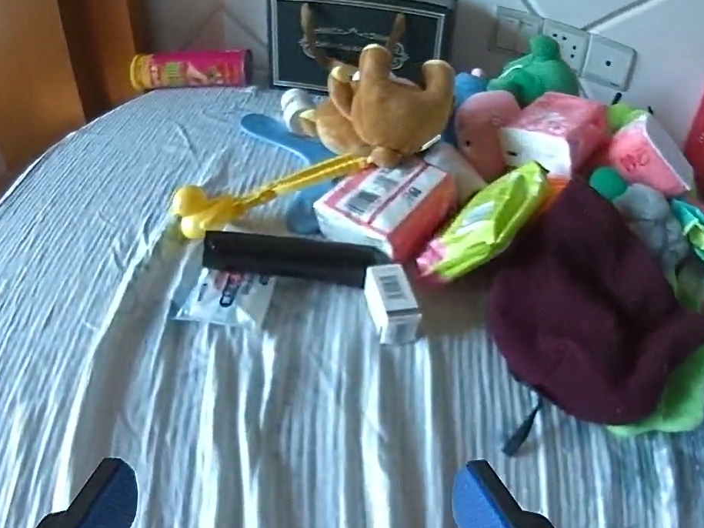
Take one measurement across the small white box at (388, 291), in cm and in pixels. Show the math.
Real size ≈ 7.1 cm
Edge pixels: (380, 264), (404, 343)
Apparent size = √((404 − 380)² + (343 − 264)²) = 83 px
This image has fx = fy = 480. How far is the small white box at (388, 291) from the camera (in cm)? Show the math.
Distance = focal length × real size ÷ apparent size = 480 × 7.1 ÷ 83 = 41.1 cm
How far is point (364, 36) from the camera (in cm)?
59.5
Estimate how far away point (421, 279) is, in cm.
41.6
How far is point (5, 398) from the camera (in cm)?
35.5
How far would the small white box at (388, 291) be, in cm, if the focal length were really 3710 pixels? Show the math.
Distance = focal length × real size ÷ apparent size = 3710 × 7.1 ÷ 83 = 317.4 cm
